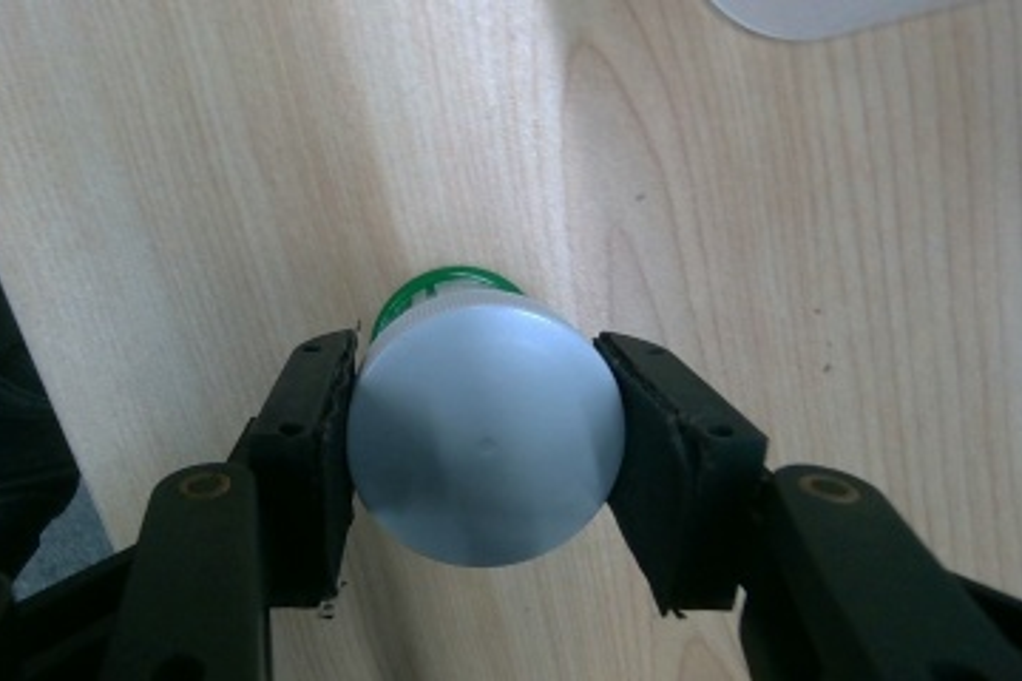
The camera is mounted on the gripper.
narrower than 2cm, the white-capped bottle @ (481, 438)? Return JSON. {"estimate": false}
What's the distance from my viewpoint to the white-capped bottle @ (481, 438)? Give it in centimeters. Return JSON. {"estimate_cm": 7.9}
